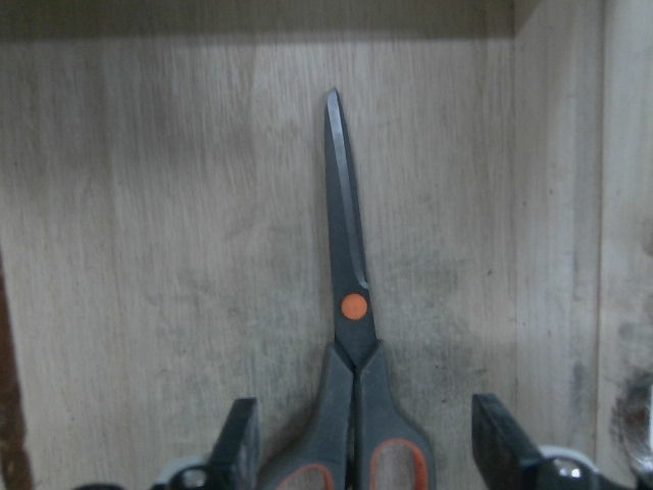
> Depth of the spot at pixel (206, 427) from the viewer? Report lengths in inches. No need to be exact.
7 in
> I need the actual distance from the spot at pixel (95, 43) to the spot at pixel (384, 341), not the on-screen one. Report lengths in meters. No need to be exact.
0.15 m
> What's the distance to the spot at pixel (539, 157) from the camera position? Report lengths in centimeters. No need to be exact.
17 cm
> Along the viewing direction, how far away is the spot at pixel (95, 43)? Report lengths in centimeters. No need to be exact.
16 cm
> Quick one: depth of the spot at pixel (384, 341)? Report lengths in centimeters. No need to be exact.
19 cm
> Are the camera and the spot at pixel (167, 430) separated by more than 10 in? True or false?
False
